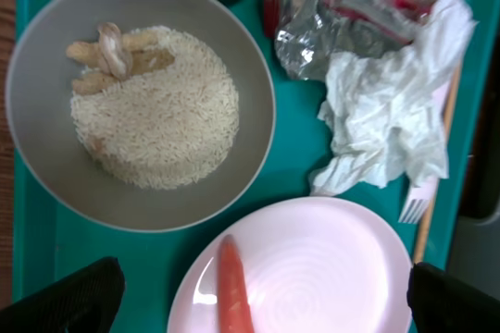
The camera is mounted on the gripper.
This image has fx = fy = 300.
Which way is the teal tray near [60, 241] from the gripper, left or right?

Left

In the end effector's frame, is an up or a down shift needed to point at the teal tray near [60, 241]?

Down

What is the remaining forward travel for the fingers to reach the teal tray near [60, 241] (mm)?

75 mm

